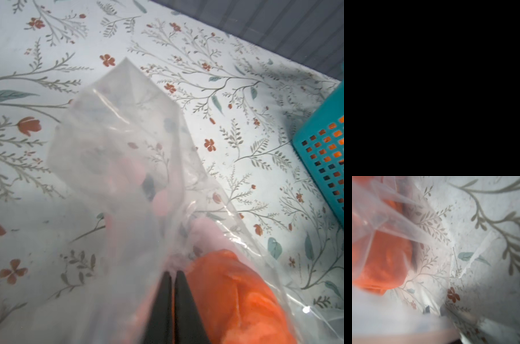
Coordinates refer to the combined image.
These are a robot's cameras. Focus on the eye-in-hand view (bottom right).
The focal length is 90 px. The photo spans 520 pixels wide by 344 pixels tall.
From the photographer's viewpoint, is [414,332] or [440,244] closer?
[414,332]

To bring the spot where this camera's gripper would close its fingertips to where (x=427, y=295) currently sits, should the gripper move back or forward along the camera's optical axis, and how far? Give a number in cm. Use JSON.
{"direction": "forward", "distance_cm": 2.3}

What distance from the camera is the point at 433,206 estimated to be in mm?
94

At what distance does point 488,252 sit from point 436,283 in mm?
61

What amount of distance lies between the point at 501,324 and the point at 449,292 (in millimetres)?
44

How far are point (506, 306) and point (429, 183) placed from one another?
0.378ft

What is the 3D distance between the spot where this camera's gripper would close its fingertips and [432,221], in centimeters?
8.6

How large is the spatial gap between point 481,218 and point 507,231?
0.058 ft

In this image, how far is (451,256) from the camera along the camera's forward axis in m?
0.085

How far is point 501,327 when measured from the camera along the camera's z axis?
62mm

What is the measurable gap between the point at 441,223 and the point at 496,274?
0.059m

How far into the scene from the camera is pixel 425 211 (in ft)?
0.338

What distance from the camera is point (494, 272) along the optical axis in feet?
0.202

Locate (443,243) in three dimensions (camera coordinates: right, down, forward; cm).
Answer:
(0.7, -1.4, 9.0)

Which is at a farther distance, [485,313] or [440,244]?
[440,244]

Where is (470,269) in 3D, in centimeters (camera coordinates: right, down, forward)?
(2.7, 0.7, 7.3)

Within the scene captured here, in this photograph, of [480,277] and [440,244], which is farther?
[440,244]

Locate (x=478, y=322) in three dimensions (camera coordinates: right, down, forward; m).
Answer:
(0.033, 0.045, 0.073)

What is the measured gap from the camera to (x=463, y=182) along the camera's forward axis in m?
0.069

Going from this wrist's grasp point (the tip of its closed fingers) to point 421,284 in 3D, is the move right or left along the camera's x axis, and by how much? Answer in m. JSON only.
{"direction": "left", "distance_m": 0.021}

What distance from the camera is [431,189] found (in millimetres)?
92

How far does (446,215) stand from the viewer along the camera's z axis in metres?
0.083

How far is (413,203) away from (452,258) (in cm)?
8.3

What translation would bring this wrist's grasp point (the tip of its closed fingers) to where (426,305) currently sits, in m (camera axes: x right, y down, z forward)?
(-0.013, 0.006, 0.027)

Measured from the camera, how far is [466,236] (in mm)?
73
